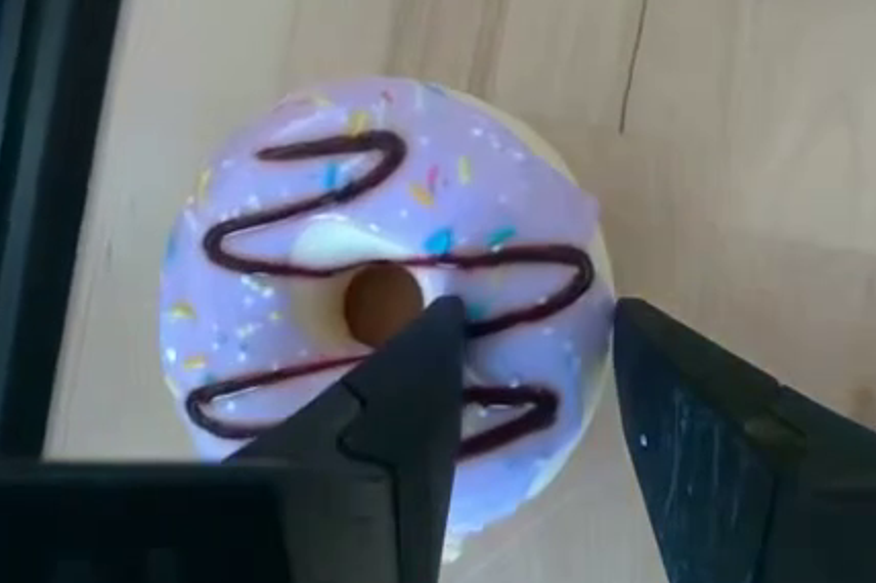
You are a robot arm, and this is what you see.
how far left-right is the purple donut seen at column 381, row 289 relative to the hand
(A) 0.03 metres right
(B) 0.03 metres left
(B)
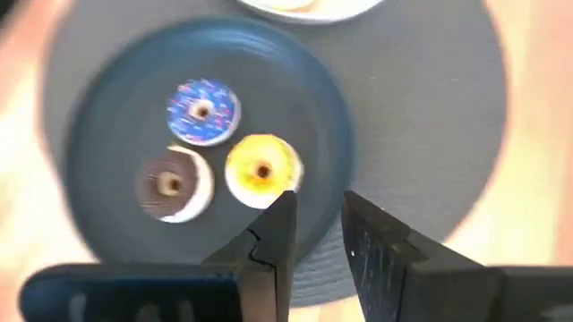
how far left-right is the orange donut seen at column 260, row 170 relative to the hand
(A) 0.03 metres right
(B) 0.03 metres left
(B)
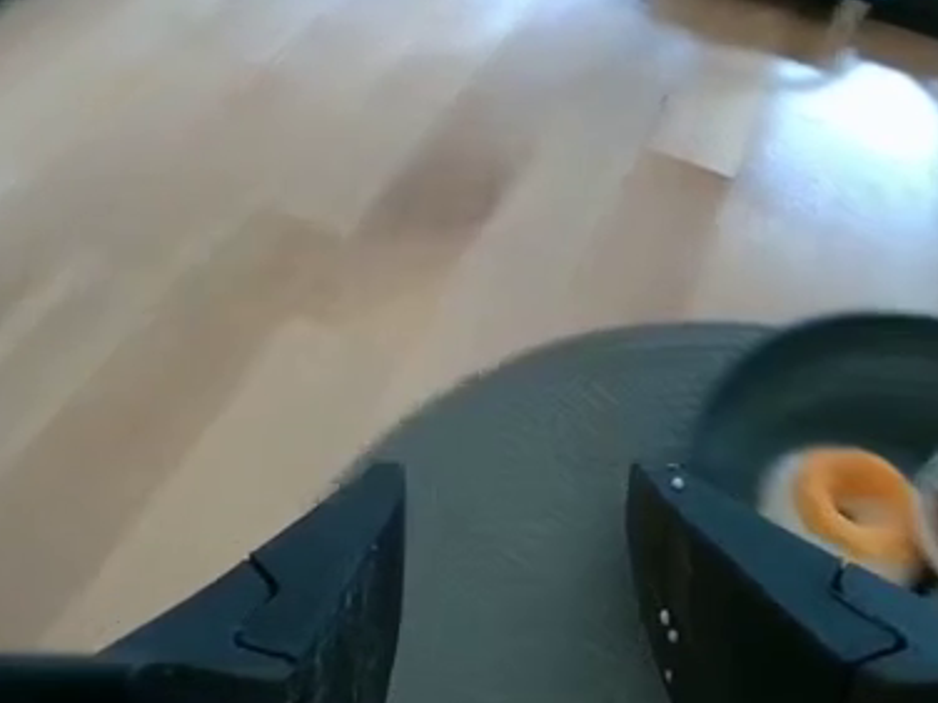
how far left-right is the orange donut seen at column 856, row 504 relative to the hand
(A) 0.12 metres right
(B) 0.12 metres left
(A)
